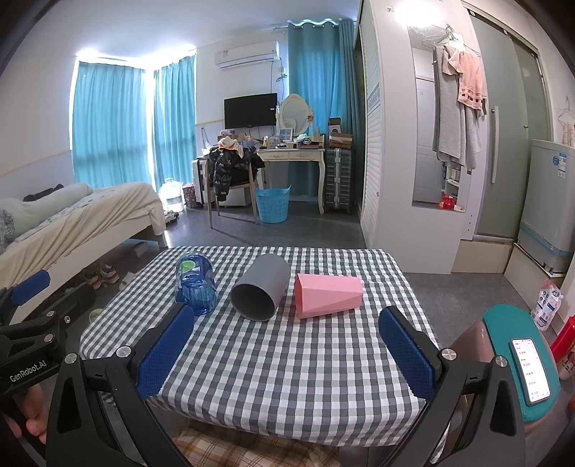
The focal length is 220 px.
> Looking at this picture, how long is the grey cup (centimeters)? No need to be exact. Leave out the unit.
11
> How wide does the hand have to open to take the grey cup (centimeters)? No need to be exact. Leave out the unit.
7
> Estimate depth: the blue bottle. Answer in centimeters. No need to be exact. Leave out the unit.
31
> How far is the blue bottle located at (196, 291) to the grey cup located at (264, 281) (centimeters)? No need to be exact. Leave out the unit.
11
